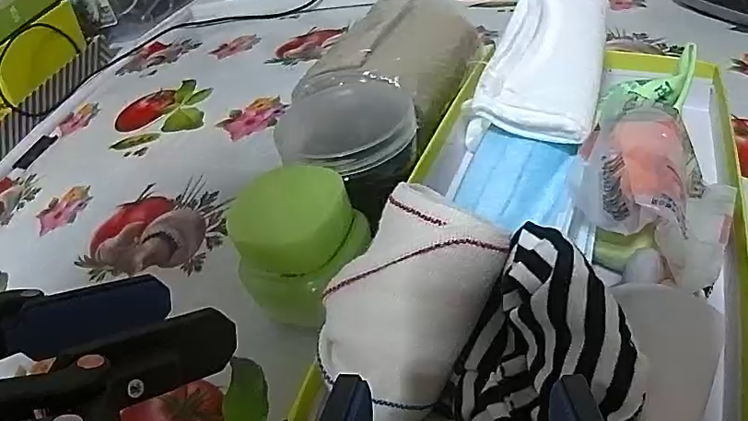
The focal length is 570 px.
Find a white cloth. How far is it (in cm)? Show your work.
Pixel: (404, 306)
Opposite edges: (336, 275), (466, 340)
Apparent size = √((466 − 336)² + (340 − 275)²) = 145 px
Physical size ≈ 4.7 cm
Distance = focal length × physical size / apparent size = 570 × 4.7 / 145 = 18.5 cm
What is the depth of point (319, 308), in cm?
22.8
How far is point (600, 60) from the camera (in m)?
0.235
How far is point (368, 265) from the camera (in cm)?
17.8
